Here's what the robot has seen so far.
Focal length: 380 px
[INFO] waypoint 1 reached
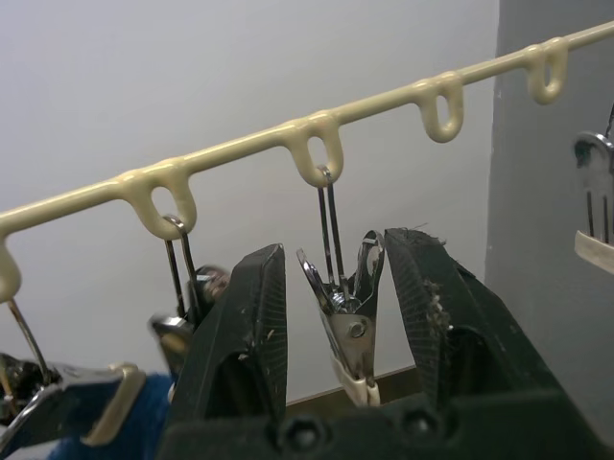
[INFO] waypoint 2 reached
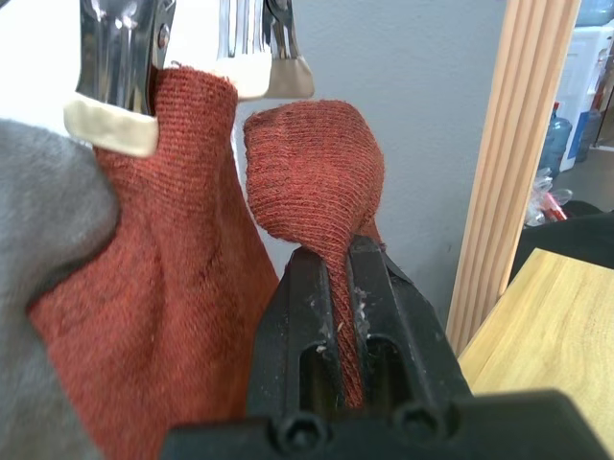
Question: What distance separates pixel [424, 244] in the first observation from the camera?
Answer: Roughly 8.8 centimeters

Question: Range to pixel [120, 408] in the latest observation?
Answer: Roughly 8.4 centimeters

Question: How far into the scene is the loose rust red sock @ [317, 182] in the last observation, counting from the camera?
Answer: Roughly 9.5 centimeters

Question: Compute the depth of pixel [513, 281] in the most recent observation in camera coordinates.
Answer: Roughly 37.7 centimeters

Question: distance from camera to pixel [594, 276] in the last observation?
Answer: Roughly 36.8 centimeters

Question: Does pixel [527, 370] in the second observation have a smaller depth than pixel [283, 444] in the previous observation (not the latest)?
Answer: No

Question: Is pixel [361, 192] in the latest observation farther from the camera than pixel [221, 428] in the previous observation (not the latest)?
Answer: Yes

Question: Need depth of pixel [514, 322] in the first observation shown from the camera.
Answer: Roughly 6.9 centimeters

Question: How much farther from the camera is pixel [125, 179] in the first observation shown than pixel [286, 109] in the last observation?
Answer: 3.1 centimeters

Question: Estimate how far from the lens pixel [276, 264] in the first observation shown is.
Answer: Roughly 9.7 centimeters

